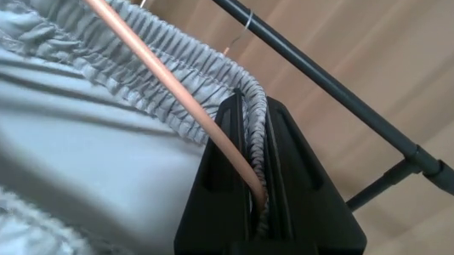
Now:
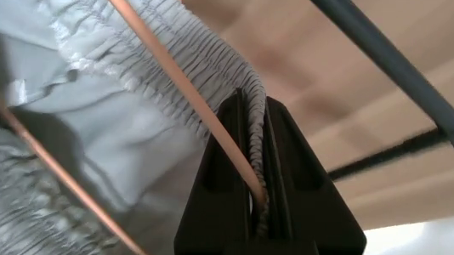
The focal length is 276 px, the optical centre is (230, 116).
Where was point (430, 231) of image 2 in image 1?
out of view
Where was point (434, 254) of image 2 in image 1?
out of view
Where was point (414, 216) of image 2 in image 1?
out of view
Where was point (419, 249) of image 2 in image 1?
out of view
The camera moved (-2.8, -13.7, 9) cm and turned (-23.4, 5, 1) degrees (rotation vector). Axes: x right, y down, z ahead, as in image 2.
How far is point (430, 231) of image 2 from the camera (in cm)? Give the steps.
Match in image 1: out of view, so can't triangulate
Depth by eye ≈ 90.1 cm
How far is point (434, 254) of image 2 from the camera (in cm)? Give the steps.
Match in image 1: out of view, so can't triangulate
Depth by eye ≈ 86.3 cm
